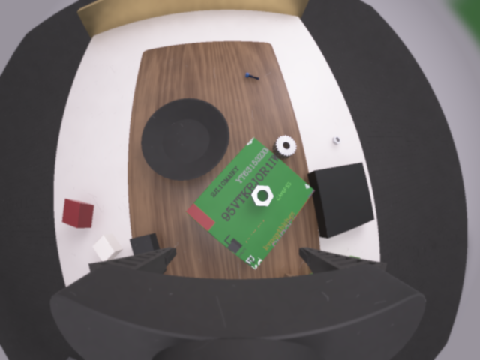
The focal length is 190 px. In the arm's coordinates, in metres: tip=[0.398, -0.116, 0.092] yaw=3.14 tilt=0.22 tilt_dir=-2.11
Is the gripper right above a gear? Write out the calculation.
Gear: at (287, 145)
Where the gripper would land: (227, 236)
Offset right in the image ≈ 0.100 m
Offset up in the image ≈ 0.141 m
Image right, in the arm's axes = (cos(yaw), sin(yaw)) = (cos(3.14), sin(3.14)) = (-1.000, 0.002)
Image up, in the arm's axes = (-sin(yaw), cos(yaw)) = (-0.002, -1.000)
Move = offset right · image right + offset up · image up = 0.100 · (-1.000, 0.002) + 0.141 · (-0.002, -1.000) = (-0.100, -0.141) m
Target = tip + move = (0.398, -0.116) + (-0.100, -0.141) = (0.298, -0.257) m
Length of the move = √((-0.100)² + (-0.141)²) = 0.173 m
Lined up (within 0.02 m)? 0.173 ≥ 0.02, so no
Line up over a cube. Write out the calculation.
Cube: at (77, 214)
Where the gripper would land: (227, 236)
Offset right in the image ≈ -0.237 m
Offset up in the image ≈ 0.017 m
Image right, in the arm's axes = (cos(yaw), sin(yaw)) = (cos(3.14), sin(3.14)) = (-1.000, 0.002)
Image up, in the arm's axes = (-sin(yaw), cos(yaw)) = (-0.002, -1.000)
Move = offset right · image right + offset up · image up = -0.237 · (-1.000, 0.002) + 0.017 · (-0.002, -1.000) = (0.237, -0.017) m
Target = tip + move = (0.398, -0.116) + (0.237, -0.017) = (0.635, -0.133) m
Length of the move = √(0.237² + (-0.017)²) = 0.238 m
Lined up to begin with (within 0.02 m)? 0.238 ≥ 0.02, so no
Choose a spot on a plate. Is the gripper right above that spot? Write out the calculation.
Plate: at (185, 139)
Where the gripper would land: (227, 236)
Offset right in the image ≈ -0.068 m
Offset up in the image ≈ 0.148 m
Image right, in the arm's axes = (cos(yaw), sin(yaw)) = (cos(3.14), sin(3.14)) = (-1.000, 0.002)
Image up, in the arm's axes = (-sin(yaw), cos(yaw)) = (-0.002, -1.000)
Move = offset right · image right + offset up · image up = -0.068 · (-1.000, 0.002) + 0.148 · (-0.002, -1.000) = (0.068, -0.148) m
Target = tip + move = (0.398, -0.116) + (0.068, -0.148) = (0.466, -0.264) m
Length of the move = √(0.068² + (-0.148)²) = 0.163 m
Lined up (within 0.02 m)? 0.163 ≥ 0.02, so no
